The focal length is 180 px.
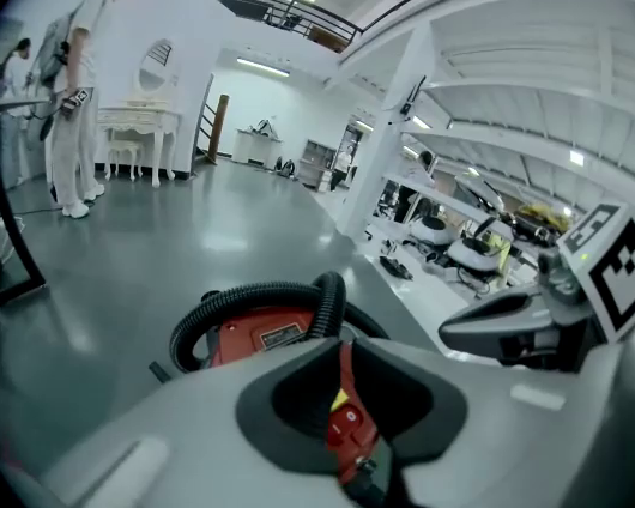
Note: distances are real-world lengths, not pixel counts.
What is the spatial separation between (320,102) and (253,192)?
3726 millimetres

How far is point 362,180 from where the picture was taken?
1.579 meters

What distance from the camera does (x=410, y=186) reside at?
119.0 centimetres

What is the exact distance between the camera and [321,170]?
4953mm

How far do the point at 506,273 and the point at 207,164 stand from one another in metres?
4.398

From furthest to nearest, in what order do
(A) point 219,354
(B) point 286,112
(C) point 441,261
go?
(B) point 286,112 → (C) point 441,261 → (A) point 219,354

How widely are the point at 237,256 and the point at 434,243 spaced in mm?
1279

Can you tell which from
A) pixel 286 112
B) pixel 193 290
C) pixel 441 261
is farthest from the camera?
pixel 286 112

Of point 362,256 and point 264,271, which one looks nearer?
point 264,271

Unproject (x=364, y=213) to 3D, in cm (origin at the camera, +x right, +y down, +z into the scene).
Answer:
(46.5, -40.1, 172.1)

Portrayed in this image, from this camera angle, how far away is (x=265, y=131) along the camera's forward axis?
3.924 meters

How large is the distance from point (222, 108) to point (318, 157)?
281.8 centimetres

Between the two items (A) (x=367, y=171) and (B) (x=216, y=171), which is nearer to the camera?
(A) (x=367, y=171)

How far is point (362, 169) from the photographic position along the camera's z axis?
1585mm

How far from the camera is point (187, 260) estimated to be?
930 mm

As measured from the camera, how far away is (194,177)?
2.162 metres

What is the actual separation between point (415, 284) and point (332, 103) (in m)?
5.084

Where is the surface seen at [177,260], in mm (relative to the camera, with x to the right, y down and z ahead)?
(-779, 39, 901)

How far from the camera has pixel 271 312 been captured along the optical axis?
29.6cm

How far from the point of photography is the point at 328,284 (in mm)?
278

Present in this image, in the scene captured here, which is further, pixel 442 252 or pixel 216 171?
pixel 216 171

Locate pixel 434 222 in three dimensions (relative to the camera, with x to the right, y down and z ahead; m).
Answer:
(0.841, -0.231, 1.135)

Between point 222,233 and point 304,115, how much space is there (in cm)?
449.9
